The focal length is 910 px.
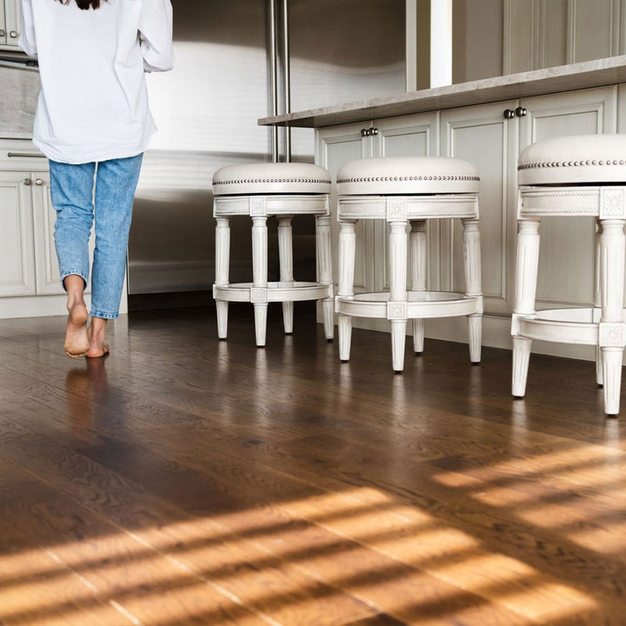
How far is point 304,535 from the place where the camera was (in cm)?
117

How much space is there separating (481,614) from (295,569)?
0.75 ft

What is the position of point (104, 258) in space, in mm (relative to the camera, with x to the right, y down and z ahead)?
(-646, -168, 2822)

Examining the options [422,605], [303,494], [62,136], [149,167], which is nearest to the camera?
[422,605]

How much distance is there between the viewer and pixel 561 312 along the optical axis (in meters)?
2.25

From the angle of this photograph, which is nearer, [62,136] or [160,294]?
[62,136]

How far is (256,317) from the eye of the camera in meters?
3.00

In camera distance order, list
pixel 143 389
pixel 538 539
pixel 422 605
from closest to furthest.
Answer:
pixel 422 605 → pixel 538 539 → pixel 143 389

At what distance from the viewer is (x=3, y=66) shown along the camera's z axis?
4559mm

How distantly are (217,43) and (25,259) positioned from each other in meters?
1.52

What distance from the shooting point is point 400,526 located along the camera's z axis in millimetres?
1202

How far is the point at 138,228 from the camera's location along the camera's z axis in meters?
4.53

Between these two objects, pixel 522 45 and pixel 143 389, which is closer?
pixel 143 389

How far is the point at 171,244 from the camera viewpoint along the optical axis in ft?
15.1

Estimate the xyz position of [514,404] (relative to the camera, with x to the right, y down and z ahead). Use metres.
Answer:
(0.44, 0.20, 1.99)

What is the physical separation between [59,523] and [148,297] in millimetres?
3431

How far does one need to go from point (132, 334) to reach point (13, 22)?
6.13ft

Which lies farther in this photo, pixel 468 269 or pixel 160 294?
pixel 160 294

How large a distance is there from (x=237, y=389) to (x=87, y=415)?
0.40 m

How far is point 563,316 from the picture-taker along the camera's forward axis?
7.34ft

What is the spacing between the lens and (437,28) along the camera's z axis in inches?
120

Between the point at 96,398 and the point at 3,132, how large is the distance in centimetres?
231

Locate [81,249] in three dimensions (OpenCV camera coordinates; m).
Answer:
(-0.71, -0.19, 2.79)
